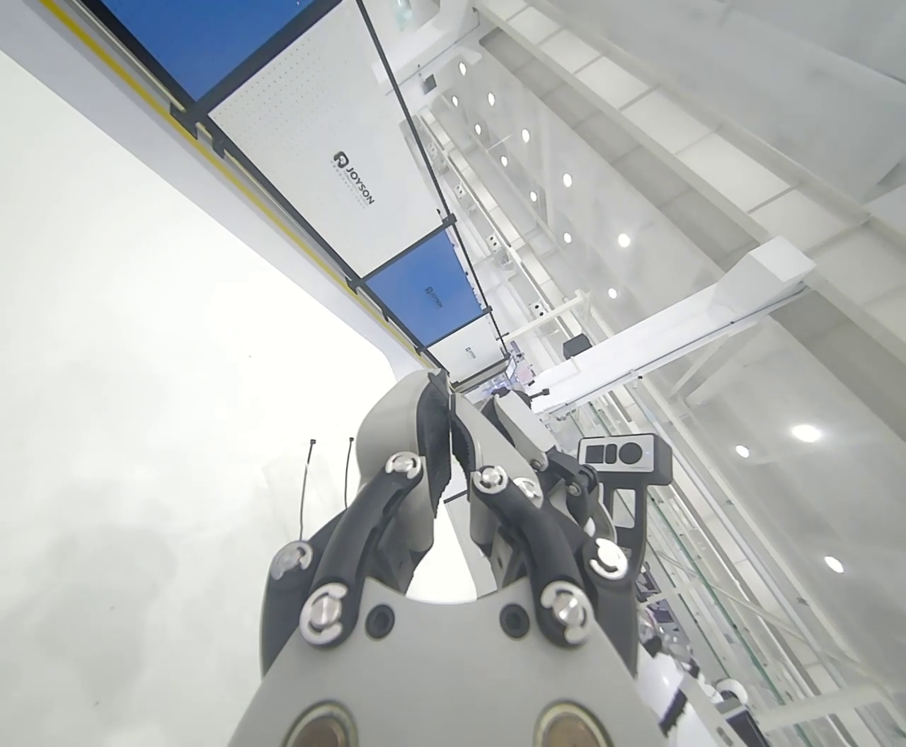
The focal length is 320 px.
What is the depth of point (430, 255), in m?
2.758
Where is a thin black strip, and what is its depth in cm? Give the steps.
Location: (451, 218)
Opposite edges: (365, 281), (455, 217)
Span in the image = sqrt((455 - 365)^2 + (281 - 217)^2) = 110 px
Actual span ≈ 92.9 cm
Depth = focal length * actual span / span in the image = 320 * 92.9 / 110 = 270.3 cm
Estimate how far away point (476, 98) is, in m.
5.357
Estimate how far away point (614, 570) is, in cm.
7.0
